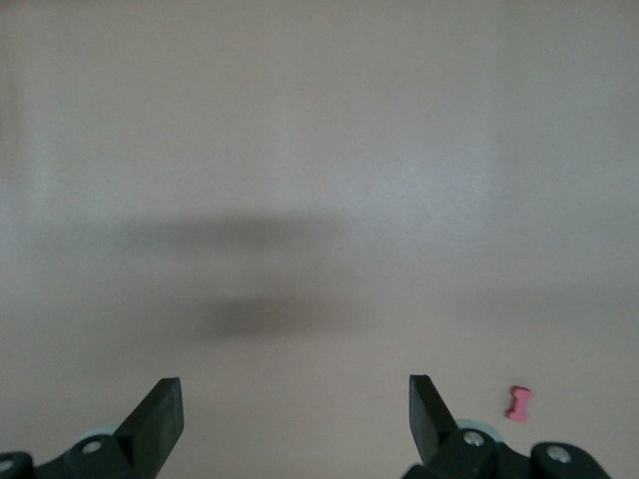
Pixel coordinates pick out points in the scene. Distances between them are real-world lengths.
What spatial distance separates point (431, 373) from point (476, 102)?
26.1 cm

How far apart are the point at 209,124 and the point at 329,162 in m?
0.12

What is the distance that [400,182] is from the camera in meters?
0.36

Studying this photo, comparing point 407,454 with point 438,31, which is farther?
point 407,454

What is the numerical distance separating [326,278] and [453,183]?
0.15m

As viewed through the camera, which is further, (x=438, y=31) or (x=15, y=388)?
(x=15, y=388)

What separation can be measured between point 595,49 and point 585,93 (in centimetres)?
4.0

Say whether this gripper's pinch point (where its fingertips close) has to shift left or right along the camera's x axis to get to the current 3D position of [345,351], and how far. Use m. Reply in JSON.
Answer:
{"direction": "right", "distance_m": 0.034}

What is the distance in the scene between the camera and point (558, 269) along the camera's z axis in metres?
0.37

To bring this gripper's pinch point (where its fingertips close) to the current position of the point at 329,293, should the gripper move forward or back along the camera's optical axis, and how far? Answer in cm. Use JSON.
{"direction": "forward", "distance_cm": 20.7}

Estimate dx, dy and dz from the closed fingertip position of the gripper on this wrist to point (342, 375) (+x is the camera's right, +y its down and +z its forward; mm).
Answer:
(32, 71, 212)

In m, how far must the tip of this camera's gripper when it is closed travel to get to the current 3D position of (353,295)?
0.21

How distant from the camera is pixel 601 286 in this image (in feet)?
1.20

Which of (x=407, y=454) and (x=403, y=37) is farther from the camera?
(x=407, y=454)

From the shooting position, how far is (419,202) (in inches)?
14.31

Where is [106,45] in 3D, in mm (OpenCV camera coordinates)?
(-201, -183, 358)

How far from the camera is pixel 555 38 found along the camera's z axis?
0.35 metres

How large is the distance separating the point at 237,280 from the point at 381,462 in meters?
0.23

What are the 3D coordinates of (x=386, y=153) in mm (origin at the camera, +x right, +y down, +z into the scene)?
(61, -82, 361)

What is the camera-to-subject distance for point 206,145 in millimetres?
363

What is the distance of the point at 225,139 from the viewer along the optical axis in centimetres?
36.2

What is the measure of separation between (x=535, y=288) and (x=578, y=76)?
202 mm

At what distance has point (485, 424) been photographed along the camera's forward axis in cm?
37.6

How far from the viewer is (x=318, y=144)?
361mm

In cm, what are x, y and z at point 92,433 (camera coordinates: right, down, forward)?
(-22.9, 19.3, 38.3)
